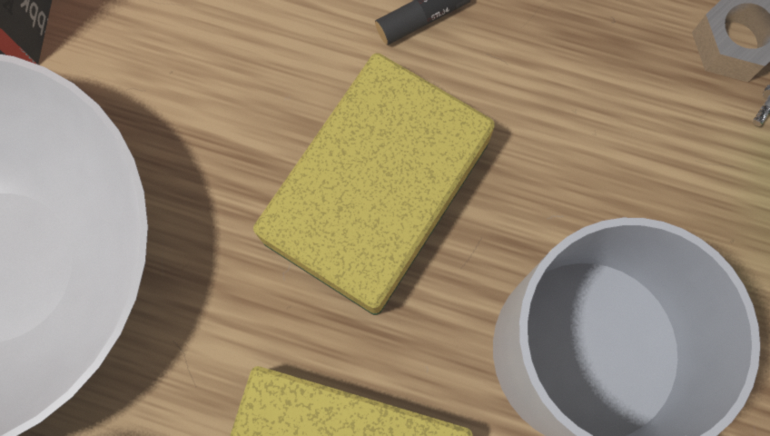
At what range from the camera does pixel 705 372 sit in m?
0.343

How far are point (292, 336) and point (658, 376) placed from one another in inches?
6.86

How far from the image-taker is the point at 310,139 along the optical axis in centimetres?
41.5

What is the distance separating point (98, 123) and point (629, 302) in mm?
261

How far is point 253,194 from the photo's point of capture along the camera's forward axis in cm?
40.9

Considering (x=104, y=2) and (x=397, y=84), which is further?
(x=104, y=2)

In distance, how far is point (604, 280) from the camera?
15.44 inches

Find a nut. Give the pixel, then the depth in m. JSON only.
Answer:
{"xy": [725, 51], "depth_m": 0.401}

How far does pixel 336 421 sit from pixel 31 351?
0.499 feet

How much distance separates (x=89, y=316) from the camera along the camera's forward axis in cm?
38.3

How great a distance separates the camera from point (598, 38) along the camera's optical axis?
42.6 cm

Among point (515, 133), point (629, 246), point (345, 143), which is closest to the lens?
point (629, 246)

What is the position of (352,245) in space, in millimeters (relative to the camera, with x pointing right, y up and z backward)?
(-15, -13, -370)

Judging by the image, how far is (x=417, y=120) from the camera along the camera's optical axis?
38.4 cm

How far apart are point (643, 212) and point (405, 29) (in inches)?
5.96

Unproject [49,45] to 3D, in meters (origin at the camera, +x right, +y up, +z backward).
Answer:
(-0.177, 0.091, -0.429)

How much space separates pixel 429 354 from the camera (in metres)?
0.389

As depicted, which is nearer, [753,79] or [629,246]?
[629,246]
